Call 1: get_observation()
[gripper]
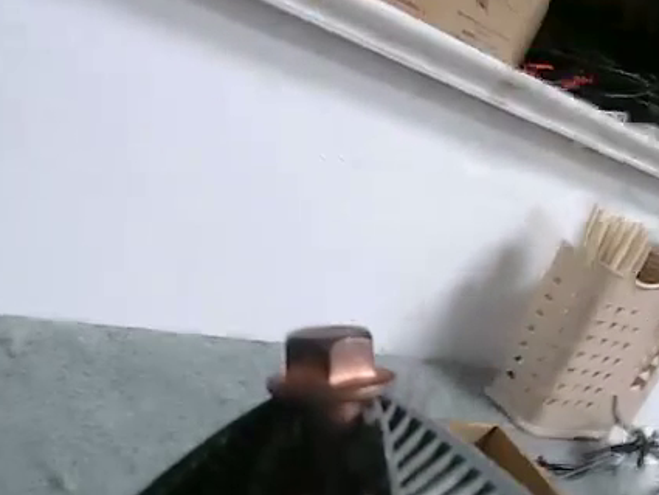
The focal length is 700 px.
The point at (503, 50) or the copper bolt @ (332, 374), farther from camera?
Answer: The point at (503, 50)
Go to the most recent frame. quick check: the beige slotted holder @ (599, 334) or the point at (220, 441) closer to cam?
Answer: The point at (220, 441)
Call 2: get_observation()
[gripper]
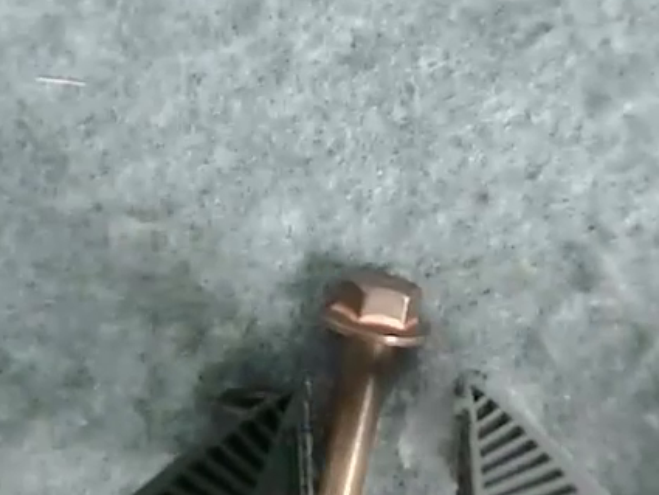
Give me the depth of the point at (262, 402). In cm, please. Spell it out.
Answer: Twelve centimetres
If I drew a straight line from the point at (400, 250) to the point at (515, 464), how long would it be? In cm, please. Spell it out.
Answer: Five centimetres
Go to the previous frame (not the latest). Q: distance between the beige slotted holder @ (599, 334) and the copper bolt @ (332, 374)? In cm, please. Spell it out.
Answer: Forty-seven centimetres
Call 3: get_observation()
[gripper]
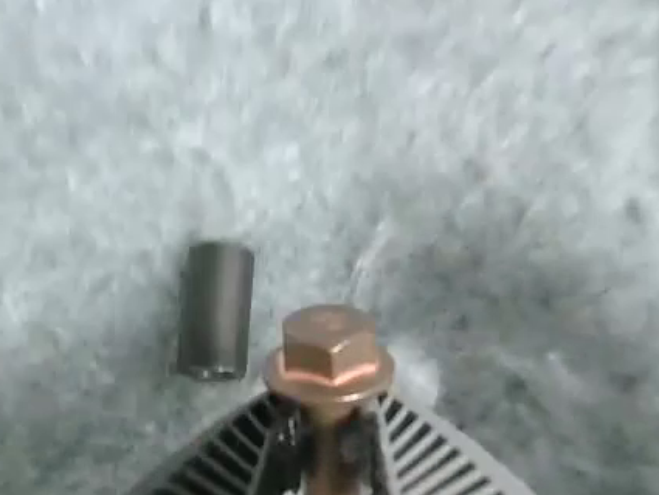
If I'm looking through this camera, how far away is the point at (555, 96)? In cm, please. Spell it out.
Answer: Twenty-three centimetres
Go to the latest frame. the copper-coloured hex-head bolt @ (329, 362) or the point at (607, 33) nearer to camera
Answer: The copper-coloured hex-head bolt @ (329, 362)
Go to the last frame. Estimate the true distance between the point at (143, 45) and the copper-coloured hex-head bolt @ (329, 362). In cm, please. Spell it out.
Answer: Seventeen centimetres
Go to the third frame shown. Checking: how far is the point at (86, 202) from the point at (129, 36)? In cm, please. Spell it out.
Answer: Six centimetres
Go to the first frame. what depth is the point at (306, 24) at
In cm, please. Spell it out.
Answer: Forty-five centimetres
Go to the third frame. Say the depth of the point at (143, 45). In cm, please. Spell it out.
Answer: Twenty-four centimetres
